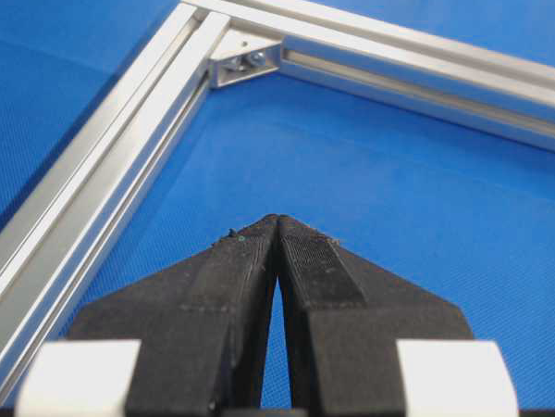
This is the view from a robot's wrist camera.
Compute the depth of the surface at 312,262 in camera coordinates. 4.1 in, roughly.
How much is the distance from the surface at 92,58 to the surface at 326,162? Just about 5.5 in.
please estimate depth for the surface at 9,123 The depth is 11.1 in.
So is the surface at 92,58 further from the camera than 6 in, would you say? yes
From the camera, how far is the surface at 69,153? I'd estimate 9.3 in.
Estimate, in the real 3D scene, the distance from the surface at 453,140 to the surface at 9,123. It's about 8.7 in.
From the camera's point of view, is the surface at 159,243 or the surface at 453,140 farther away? The surface at 453,140, it's more distant.
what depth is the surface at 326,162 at 11.2 in or so.
